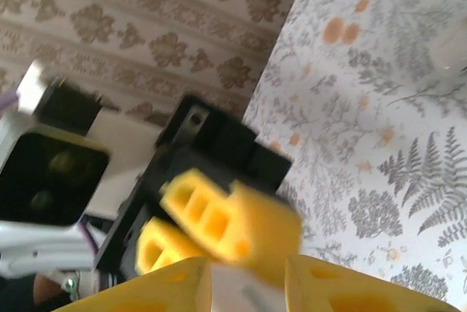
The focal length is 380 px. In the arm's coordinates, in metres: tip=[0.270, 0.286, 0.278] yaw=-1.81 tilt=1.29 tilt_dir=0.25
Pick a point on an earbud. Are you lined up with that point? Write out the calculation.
Earbud: at (458, 46)
Going straight down, the gripper lands: right of the picture
Offset right in the picture ~ -0.023 m
Offset up in the picture ~ 0.216 m
Picture right, in the arm's axes = (cos(yaw), sin(yaw)) = (cos(-1.81), sin(-1.81)) = (-0.237, -0.972)
Picture up, in the arm's axes = (-sin(yaw), cos(yaw)) = (0.972, -0.237)
Move = offset right * picture right + offset up * picture up = -0.023 * (-0.237, -0.972) + 0.216 * (0.972, -0.237) = (0.215, -0.029) m
Goal = tip + move = (0.270, 0.286) + (0.215, -0.029) = (0.485, 0.257) m
Distance to move = sqrt(0.215**2 + (-0.029)**2) = 0.217 m
Lined up (within 0.02 m)? 0.217 >= 0.02, so no
